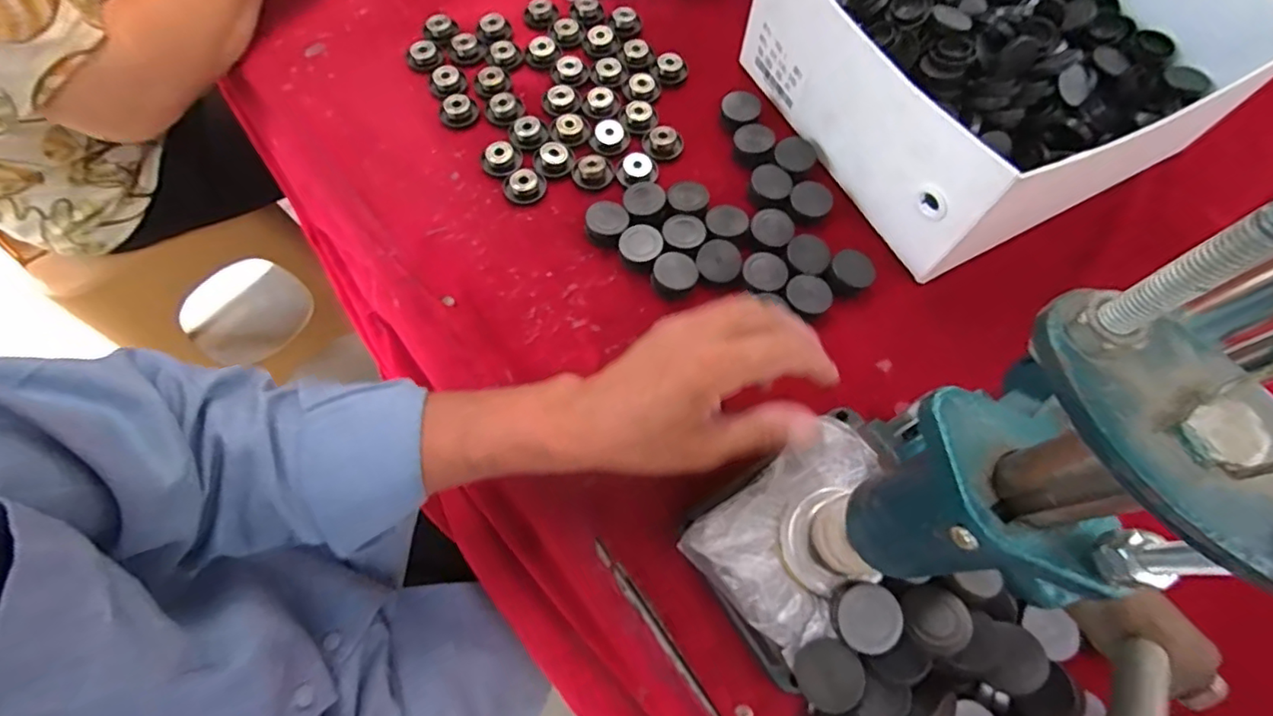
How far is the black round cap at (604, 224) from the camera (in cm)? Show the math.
Opposite edges: (607, 200), (607, 247)
Actual size ~ 3.7 cm
Apparent size = 247 - 200 = 47 px
Focal length ~ 570 px
Depth = focal length * actual size / apparent size = 570 * 3.7 / 47 = 44.9 cm
